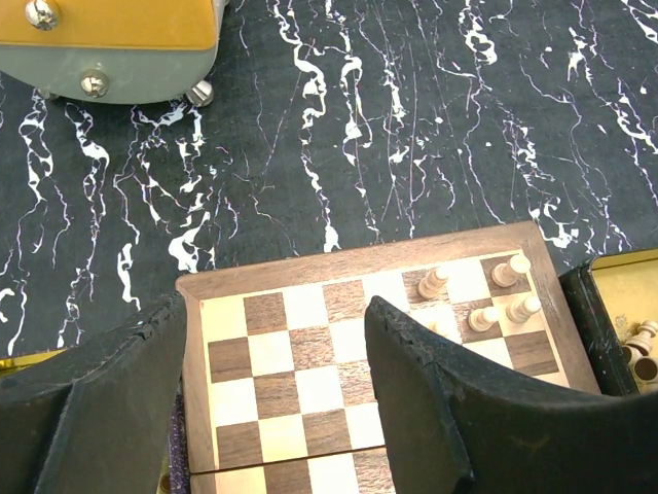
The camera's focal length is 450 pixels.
Operator: Could you estimate how far the point at (244, 409) is from the camera?
Robot: approx. 30.9 cm
Operator: Camera distance of the point at (23, 248)?
Robot: approx. 36.7 cm
Operator: Tell me which of the point at (567, 171) and the point at (234, 340) is more distant from the lens.
Robot: the point at (567, 171)
Operator: is the camera less than 15 cm away from the point at (29, 347)
Robot: no
Operator: camera to the point at (541, 167) distance pls
Robot: approx. 40.9 cm
